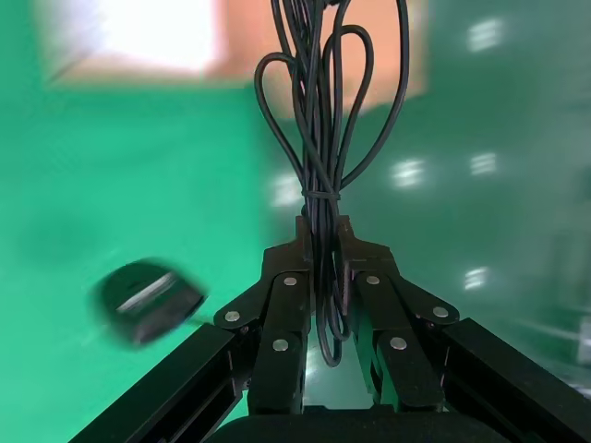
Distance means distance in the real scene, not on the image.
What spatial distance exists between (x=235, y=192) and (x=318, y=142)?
12.71 inches

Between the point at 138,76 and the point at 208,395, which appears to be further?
the point at 138,76

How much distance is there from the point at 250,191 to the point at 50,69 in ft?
0.721

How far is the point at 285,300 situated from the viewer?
106 millimetres

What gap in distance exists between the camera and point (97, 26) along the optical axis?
13.55 inches

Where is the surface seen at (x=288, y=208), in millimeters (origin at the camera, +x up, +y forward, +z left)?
(16, 499, 8)

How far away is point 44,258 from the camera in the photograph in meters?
0.350

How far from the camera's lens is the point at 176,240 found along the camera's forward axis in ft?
1.376

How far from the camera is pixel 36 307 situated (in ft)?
1.147

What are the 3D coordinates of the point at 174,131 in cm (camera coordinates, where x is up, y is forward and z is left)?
(8.9, 40.0, 11.9)

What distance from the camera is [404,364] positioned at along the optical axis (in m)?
0.082

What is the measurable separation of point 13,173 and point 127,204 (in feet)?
0.306

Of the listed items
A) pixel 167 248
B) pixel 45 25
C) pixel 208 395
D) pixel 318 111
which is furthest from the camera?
pixel 167 248

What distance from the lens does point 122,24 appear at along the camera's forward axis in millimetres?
353

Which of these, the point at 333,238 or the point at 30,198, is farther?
the point at 30,198

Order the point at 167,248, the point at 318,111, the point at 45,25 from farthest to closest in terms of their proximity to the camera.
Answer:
the point at 167,248, the point at 45,25, the point at 318,111

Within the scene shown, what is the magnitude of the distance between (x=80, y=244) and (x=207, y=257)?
126 millimetres

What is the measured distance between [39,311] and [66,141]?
0.150 metres

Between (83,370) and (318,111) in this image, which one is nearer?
(318,111)

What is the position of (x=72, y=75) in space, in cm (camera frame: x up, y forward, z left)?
(12.4, 34.1, 18.8)

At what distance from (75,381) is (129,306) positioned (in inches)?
3.75

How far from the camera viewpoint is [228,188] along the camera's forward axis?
0.445 meters

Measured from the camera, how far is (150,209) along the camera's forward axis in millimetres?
399
